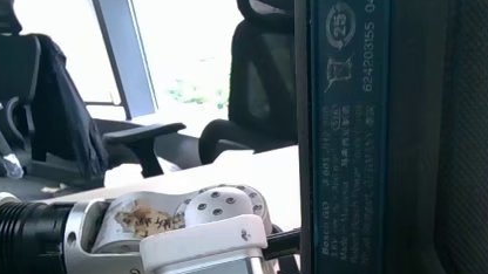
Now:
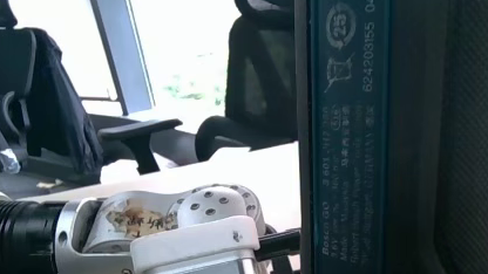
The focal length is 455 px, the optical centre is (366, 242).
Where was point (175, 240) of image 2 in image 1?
[184, 239]
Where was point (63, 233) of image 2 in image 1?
[72, 234]
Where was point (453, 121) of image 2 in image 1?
on the gripper
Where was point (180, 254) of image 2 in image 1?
[192, 252]
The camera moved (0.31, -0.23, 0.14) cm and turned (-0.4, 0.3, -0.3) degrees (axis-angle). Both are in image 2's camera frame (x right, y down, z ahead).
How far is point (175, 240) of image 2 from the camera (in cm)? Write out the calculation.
Match in image 1: (184, 239)
Lens distortion: small
Without the rotation = (184, 239) rotated by (0.4, -0.3, 0.3) degrees = (181, 235)
Shift in x = 181 − 175 = 6 px, too small to triangulate
Depth by eye ≈ 16.9 cm
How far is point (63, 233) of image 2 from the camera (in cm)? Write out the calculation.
Match in image 1: (72, 234)
Lens distortion: too large to triangulate
Depth by eye ≈ 24.7 cm
